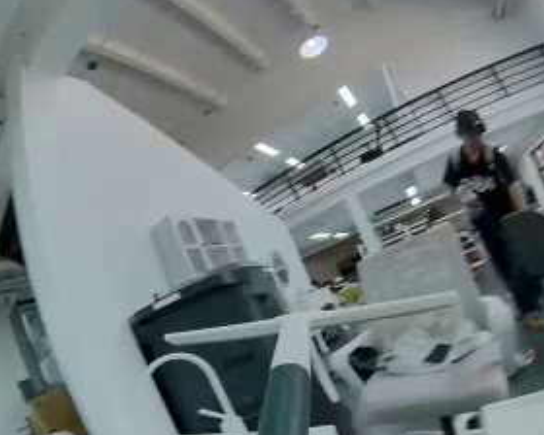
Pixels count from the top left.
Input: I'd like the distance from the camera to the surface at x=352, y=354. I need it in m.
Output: 1.082 m
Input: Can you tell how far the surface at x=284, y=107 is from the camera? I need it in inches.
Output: 227.6 in
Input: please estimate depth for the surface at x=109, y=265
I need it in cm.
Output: 121.3 cm
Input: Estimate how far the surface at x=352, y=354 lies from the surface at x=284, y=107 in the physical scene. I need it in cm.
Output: 541.5 cm
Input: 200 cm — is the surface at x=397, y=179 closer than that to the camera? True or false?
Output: False
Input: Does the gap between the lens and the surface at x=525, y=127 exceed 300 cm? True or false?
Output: True
